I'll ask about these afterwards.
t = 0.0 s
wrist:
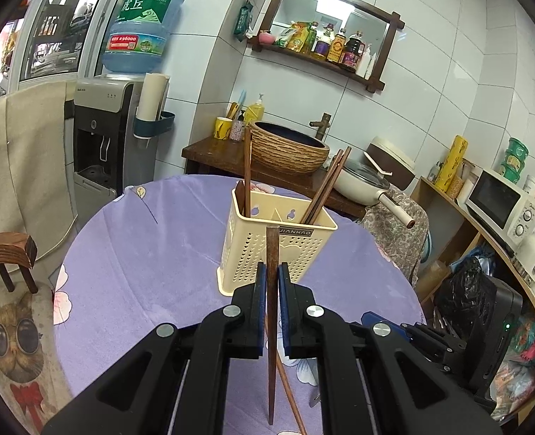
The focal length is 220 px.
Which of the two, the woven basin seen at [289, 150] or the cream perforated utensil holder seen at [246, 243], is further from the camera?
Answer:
woven basin
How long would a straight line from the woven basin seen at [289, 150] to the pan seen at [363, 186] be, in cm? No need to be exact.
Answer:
32
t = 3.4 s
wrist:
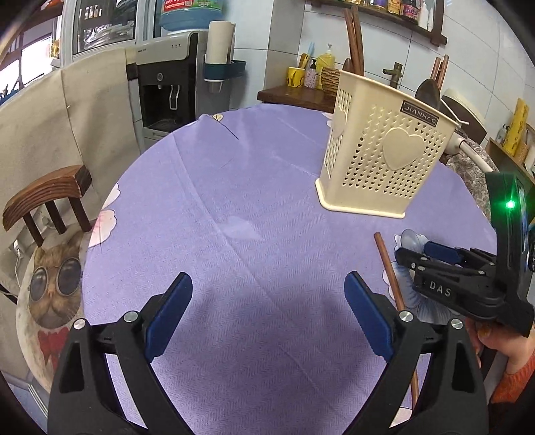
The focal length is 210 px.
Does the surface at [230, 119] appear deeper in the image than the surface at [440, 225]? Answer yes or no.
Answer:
yes
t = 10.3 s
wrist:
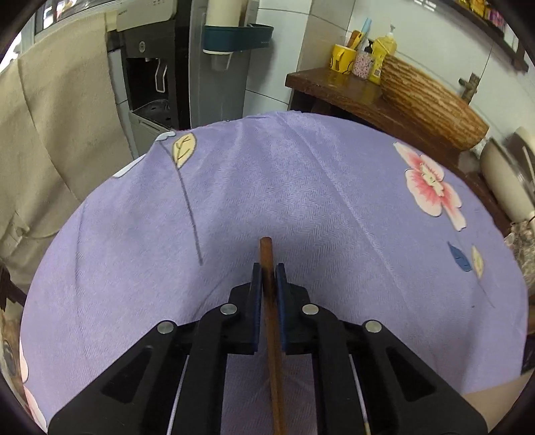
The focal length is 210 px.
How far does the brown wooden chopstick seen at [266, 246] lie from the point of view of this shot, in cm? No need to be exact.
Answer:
13
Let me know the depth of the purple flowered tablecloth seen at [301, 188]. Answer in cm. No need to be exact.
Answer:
18
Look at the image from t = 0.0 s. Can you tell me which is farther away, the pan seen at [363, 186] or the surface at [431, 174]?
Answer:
surface at [431, 174]
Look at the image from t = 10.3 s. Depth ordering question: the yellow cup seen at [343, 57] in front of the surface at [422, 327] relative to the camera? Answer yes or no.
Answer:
no
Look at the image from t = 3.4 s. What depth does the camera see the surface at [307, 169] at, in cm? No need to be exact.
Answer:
30
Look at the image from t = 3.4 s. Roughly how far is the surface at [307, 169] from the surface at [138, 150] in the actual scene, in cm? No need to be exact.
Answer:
90
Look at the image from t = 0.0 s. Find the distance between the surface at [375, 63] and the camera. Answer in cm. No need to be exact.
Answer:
85
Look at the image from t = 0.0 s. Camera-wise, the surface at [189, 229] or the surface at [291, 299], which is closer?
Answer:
surface at [291, 299]
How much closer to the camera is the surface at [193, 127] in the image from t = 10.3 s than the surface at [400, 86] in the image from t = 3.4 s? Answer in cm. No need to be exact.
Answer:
26
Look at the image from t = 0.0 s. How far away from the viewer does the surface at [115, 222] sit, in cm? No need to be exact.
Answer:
36
